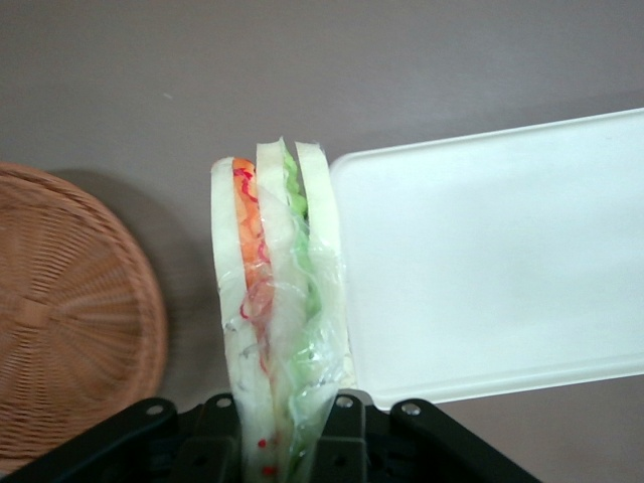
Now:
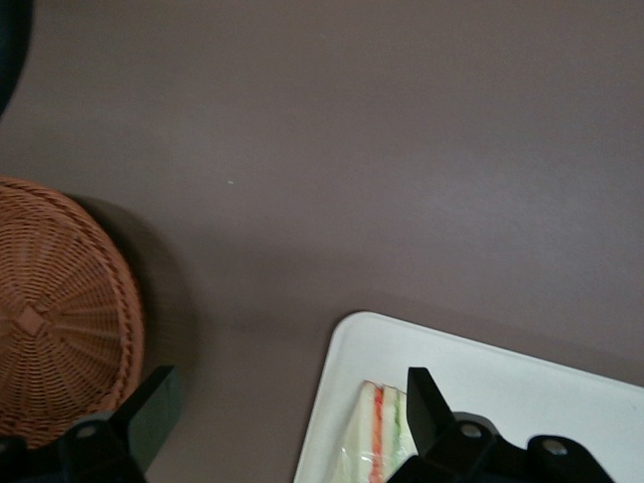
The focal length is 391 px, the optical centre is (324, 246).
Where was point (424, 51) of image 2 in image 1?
out of view
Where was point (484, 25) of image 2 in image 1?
out of view
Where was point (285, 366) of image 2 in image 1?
hidden
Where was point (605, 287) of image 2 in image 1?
[544, 41]
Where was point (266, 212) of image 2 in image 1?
[214, 107]
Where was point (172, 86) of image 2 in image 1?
[67, 21]
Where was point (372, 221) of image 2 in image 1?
[316, 72]
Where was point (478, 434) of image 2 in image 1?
on the gripper
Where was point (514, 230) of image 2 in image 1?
[446, 24]
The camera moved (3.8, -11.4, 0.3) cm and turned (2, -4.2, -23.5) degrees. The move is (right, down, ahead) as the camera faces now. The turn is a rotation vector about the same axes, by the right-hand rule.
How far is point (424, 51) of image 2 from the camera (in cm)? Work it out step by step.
Same point in image 1: out of view, so can't triangulate
Estimated depth: about 35.7 cm
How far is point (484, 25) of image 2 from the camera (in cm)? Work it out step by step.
Same point in image 1: out of view, so can't triangulate
Estimated depth: about 34.9 cm
